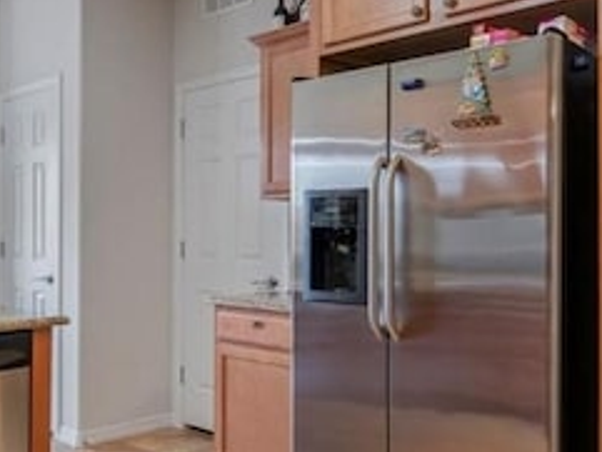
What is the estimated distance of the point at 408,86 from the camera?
2.58 m

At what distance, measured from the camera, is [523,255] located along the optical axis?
236 centimetres

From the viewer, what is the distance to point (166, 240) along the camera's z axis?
451 centimetres

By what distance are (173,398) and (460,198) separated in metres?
2.68

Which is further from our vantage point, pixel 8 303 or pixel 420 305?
pixel 8 303

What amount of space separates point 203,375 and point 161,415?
396 mm

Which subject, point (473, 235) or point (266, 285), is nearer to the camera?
point (473, 235)

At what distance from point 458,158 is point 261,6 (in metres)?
2.11

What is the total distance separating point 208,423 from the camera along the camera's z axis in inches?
172

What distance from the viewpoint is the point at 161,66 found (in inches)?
177

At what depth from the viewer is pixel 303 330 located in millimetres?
2833

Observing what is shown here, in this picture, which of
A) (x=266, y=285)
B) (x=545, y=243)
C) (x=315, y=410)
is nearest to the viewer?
(x=545, y=243)

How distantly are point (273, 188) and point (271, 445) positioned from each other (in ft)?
3.94

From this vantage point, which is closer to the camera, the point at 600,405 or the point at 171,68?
the point at 600,405

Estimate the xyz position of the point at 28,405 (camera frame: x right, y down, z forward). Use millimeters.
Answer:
(-910, 602, 2346)

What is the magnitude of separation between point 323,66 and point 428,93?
71 cm

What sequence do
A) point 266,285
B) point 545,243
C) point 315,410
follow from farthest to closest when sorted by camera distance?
point 266,285 → point 315,410 → point 545,243

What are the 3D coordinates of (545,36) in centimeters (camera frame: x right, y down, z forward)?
(67, -54, 233)

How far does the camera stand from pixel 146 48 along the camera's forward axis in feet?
14.5

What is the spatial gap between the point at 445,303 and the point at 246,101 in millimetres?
2108

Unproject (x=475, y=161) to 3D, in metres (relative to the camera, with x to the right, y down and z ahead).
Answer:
(0.51, -0.20, 2.43)

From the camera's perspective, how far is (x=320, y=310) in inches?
110

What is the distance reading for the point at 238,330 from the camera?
11.1 feet
